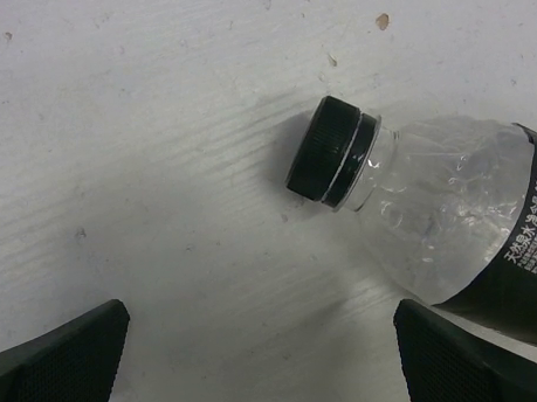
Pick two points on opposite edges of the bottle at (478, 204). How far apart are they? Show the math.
Physical size ~ 6.0 cm
Edges: (439, 306), (510, 124)
Apparent size = sqrt((510 - 439)**2 + (306 - 124)**2) = 195 px
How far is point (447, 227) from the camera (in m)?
0.130
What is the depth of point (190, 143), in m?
0.150
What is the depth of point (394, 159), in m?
0.147
